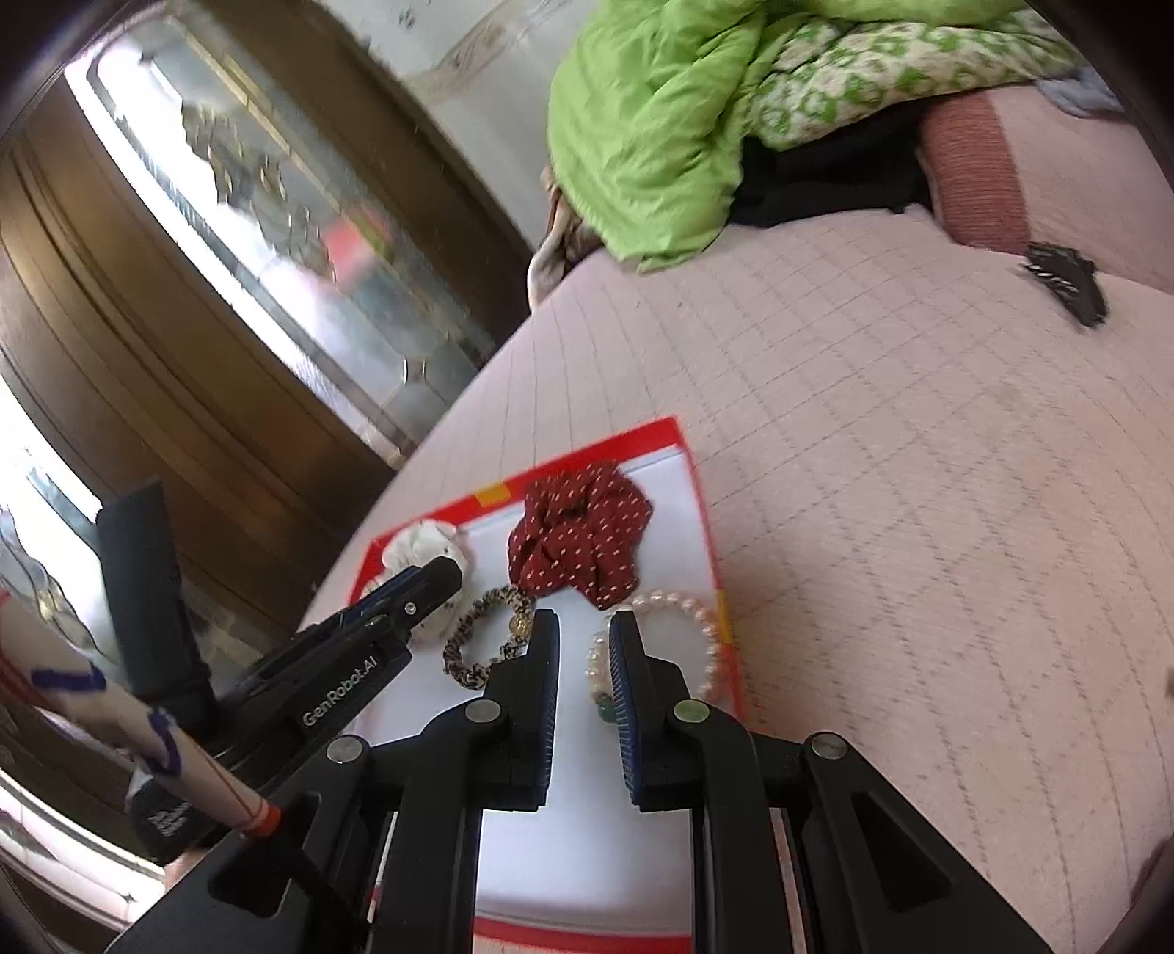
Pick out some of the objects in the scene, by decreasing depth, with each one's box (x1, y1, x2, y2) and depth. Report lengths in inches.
- dark red polka-dot scrunchie: [508, 463, 652, 609]; 9.1 in
- leopard print hair tie: [442, 586, 534, 690]; 9.1 in
- pearl bracelet: [586, 589, 722, 722]; 7.9 in
- white tray with red rim: [351, 419, 742, 954]; 5.6 in

